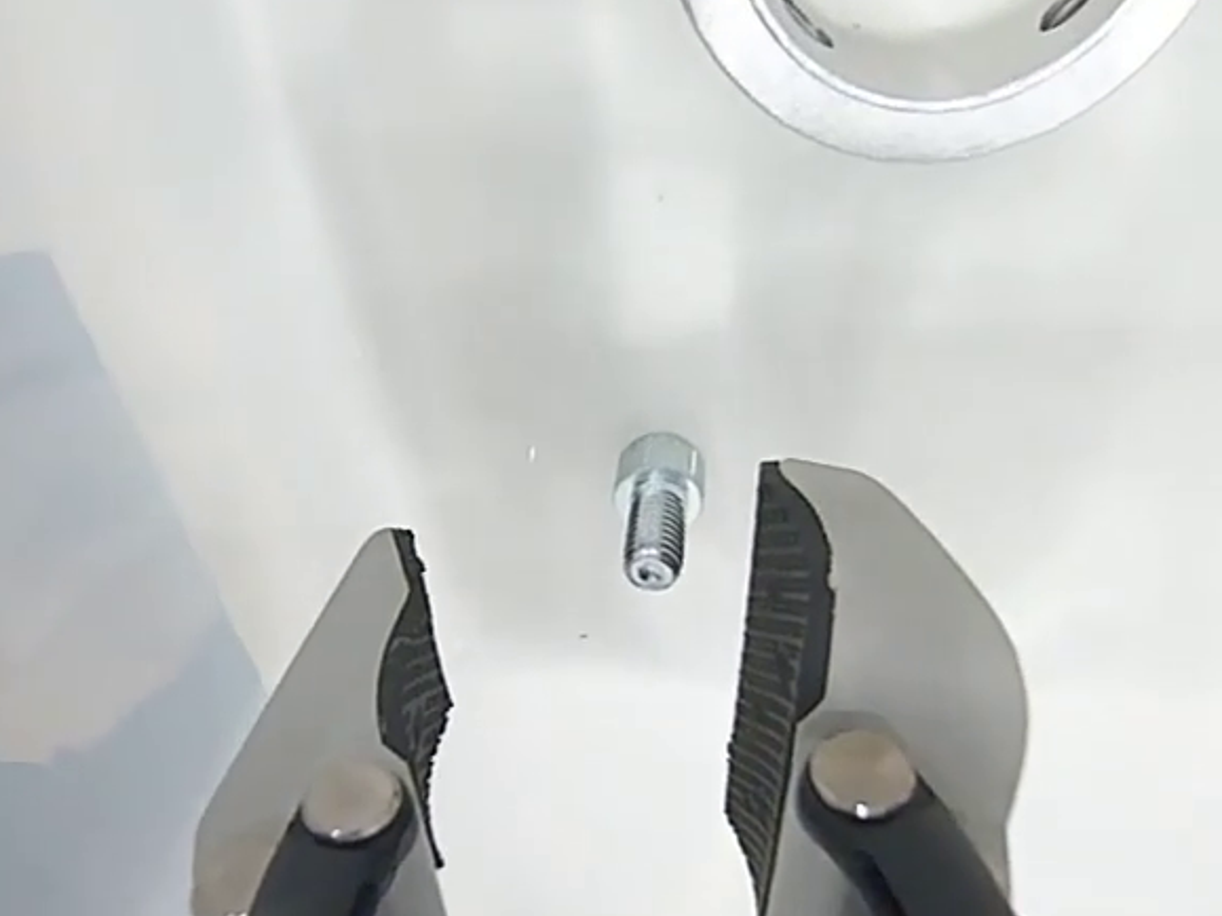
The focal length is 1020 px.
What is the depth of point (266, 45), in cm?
10.6
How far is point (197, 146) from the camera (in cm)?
11.4
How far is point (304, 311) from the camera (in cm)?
12.8
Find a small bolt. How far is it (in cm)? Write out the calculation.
Position in the image: (653, 509)
Opposite edges: (641, 589), (667, 432)
Size in pixels = √((667 - 641)² + (589 - 432)²) = 159 px
Physical size ≈ 2.2 cm
Distance from the camera = focal length · physical size / size in pixels = 1020 · 2.2 / 159 = 14.1 cm
